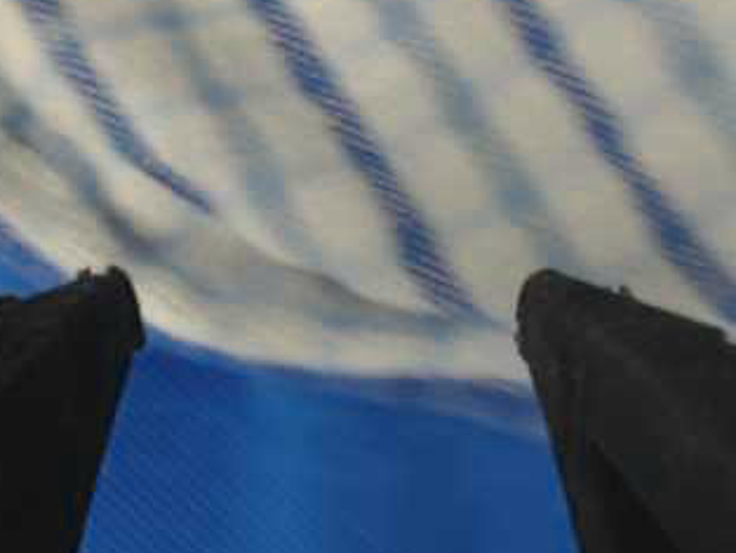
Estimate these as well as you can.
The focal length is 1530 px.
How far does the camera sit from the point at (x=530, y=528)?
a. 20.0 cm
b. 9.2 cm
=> a. 20.0 cm
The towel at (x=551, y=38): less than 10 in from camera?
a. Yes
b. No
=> a. Yes
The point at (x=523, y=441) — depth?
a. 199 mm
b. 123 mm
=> a. 199 mm
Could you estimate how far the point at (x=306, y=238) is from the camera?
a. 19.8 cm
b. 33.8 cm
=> a. 19.8 cm
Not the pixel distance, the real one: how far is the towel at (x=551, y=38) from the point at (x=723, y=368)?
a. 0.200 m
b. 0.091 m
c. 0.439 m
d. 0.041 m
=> b. 0.091 m
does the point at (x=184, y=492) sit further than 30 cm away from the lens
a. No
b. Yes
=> a. No
